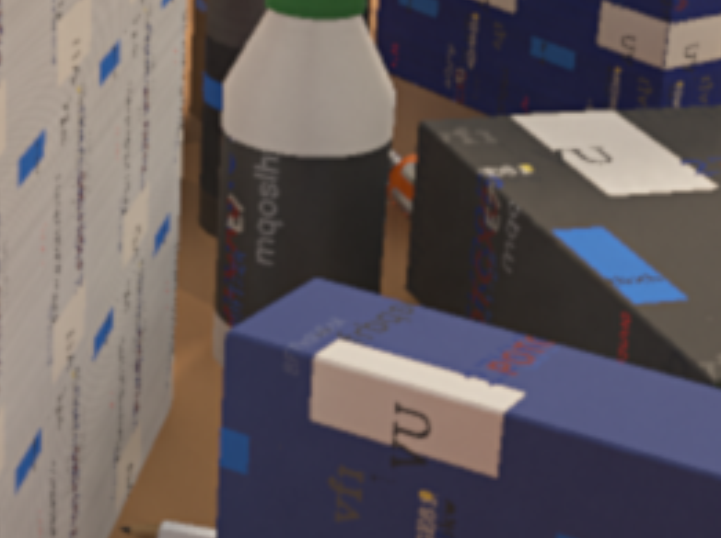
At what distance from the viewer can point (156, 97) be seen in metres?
0.575

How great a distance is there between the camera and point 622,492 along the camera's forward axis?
0.444 metres

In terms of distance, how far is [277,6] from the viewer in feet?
2.099

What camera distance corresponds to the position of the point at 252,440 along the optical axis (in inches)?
19.17

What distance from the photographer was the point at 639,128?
2.395ft

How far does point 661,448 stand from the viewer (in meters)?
0.441

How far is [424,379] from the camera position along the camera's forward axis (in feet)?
1.524
